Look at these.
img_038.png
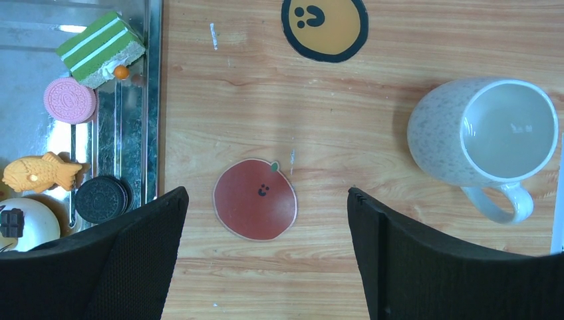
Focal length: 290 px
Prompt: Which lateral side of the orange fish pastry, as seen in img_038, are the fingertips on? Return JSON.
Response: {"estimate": "right"}

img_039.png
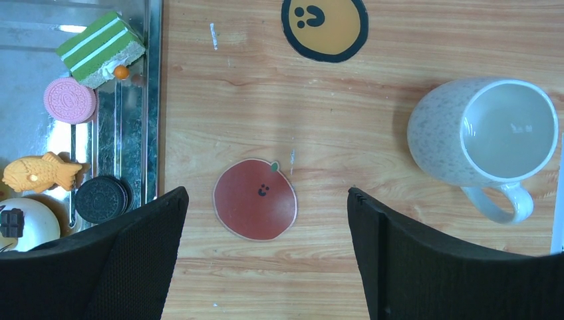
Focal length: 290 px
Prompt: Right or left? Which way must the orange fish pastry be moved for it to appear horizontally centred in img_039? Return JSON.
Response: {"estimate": "right"}

